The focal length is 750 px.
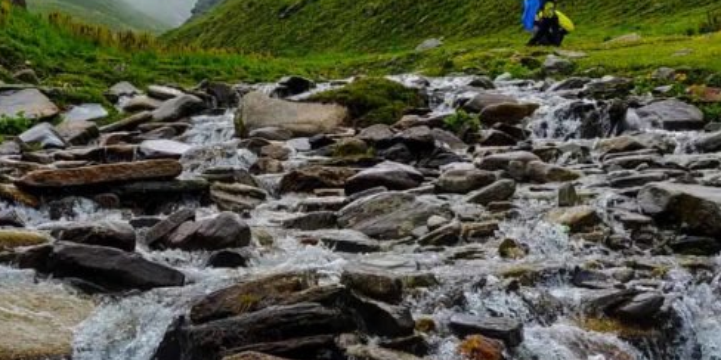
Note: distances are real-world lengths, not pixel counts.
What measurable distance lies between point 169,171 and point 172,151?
318 cm

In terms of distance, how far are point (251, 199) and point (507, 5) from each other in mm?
40287

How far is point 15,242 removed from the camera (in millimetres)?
8048

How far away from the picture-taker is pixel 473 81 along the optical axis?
68.8 ft

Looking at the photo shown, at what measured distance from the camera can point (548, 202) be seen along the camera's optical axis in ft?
34.7

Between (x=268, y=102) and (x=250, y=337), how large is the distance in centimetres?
1204

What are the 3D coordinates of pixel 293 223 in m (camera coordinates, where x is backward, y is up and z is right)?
(-10.21, -0.59, -0.92)

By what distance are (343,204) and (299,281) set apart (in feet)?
13.2

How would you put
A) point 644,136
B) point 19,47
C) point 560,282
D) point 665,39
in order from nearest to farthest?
1. point 560,282
2. point 644,136
3. point 19,47
4. point 665,39

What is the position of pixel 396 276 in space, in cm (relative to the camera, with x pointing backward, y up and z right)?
(-747, -94, 34)

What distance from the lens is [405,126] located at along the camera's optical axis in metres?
16.6

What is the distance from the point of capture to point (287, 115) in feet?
56.9

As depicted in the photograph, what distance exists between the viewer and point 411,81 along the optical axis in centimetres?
2259

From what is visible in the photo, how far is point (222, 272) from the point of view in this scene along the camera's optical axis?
8.01 metres

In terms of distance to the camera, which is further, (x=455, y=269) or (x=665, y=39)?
(x=665, y=39)

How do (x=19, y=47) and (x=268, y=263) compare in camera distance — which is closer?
(x=268, y=263)

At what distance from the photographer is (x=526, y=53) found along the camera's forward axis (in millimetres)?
25393

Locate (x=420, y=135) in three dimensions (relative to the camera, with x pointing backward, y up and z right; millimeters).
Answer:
(-14669, 875, 1123)

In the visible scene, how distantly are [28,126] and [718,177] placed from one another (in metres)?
12.8

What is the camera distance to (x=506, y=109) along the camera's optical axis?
54.8ft

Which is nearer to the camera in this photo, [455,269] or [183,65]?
[455,269]

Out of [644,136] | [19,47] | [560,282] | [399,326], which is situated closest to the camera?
[399,326]

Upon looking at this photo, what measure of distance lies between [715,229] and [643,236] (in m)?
0.71
